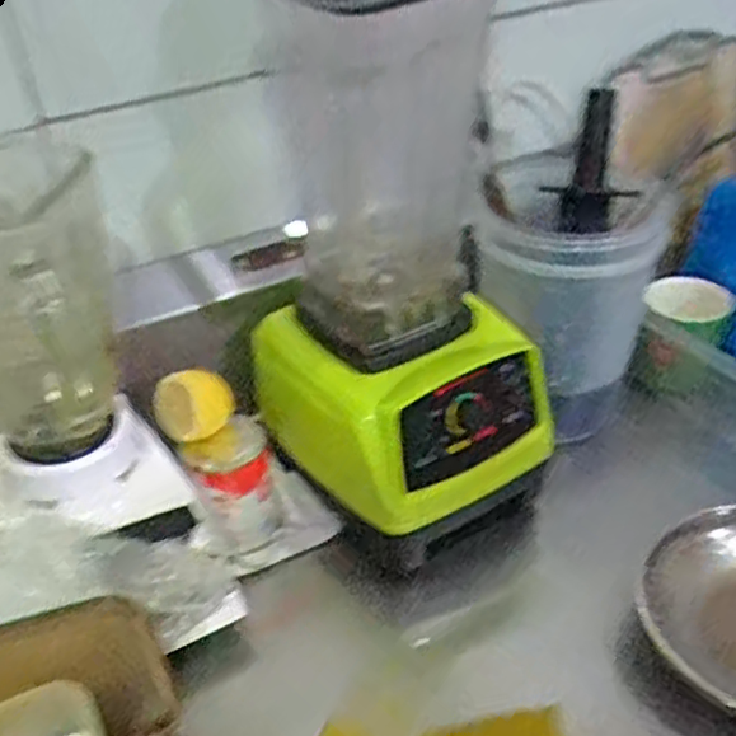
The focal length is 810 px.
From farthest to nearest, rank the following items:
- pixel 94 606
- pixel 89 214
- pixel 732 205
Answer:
pixel 732 205 → pixel 89 214 → pixel 94 606

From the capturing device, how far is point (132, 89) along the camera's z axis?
714 millimetres

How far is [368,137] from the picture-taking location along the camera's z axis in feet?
1.998

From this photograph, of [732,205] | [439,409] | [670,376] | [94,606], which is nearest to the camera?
[94,606]

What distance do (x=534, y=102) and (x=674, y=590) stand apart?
20.87 inches

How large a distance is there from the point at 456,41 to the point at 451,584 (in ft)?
1.413

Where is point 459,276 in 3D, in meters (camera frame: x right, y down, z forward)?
(0.077, -0.075, 0.705)

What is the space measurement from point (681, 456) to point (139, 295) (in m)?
0.569

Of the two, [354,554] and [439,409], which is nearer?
[439,409]

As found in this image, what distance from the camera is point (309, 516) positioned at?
2.476 feet

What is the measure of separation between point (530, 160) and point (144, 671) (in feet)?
2.309

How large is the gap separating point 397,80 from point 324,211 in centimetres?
10.5

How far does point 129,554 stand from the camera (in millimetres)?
491

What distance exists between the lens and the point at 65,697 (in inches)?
19.40

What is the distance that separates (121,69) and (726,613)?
2.191 ft

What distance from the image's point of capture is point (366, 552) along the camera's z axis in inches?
28.37

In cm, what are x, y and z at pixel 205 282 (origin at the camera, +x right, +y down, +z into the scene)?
(-15.5, -7.8, 78.0)

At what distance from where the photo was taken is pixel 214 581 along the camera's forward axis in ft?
1.735

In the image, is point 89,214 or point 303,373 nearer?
point 89,214

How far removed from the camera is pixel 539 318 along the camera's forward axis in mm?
787

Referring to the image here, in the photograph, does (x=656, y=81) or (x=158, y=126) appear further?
(x=656, y=81)

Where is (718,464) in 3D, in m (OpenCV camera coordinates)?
(0.351, 0.099, 0.814)

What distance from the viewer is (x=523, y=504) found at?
0.754m
